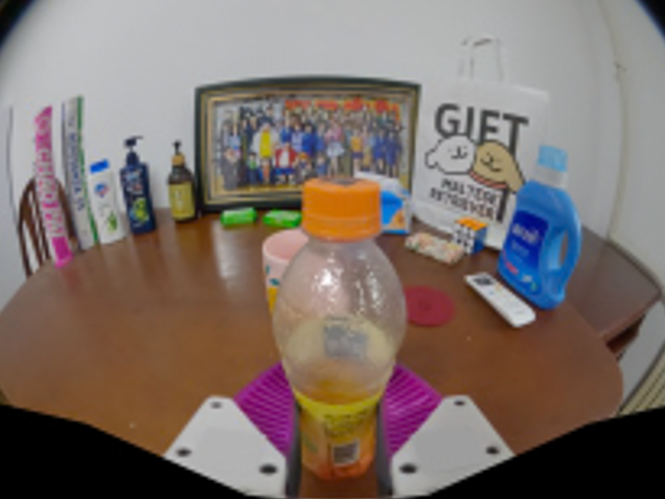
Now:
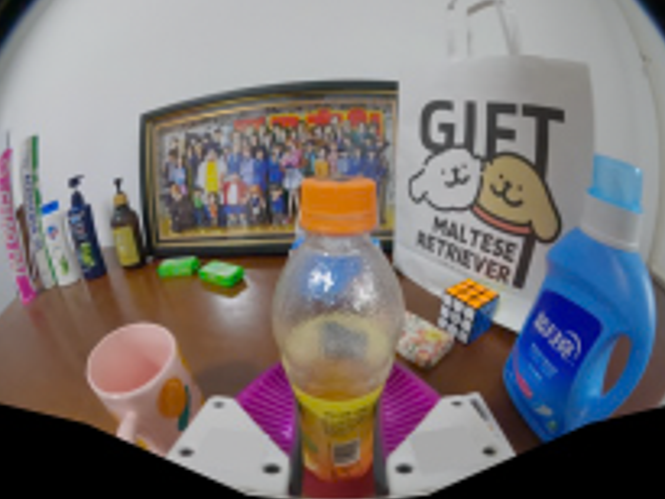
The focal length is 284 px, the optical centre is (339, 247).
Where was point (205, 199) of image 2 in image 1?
[259, 162]
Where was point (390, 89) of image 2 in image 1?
[410, 88]
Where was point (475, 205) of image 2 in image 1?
[471, 171]
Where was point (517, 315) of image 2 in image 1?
[499, 239]
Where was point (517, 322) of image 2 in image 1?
[499, 243]
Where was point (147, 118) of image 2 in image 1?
[202, 91]
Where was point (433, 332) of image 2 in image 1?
[450, 245]
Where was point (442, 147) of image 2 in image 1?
[450, 134]
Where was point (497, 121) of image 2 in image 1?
[487, 121]
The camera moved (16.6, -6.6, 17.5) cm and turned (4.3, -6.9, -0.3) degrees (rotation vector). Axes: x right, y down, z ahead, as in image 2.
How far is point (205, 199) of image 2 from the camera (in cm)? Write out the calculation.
In image 1: (259, 162)
Lens distortion: too large to triangulate
Depth by eye ≈ 55.9 cm
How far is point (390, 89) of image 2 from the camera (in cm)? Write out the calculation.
In image 1: (410, 88)
Lens distortion: too large to triangulate
Depth by eye ≈ 49.9 cm
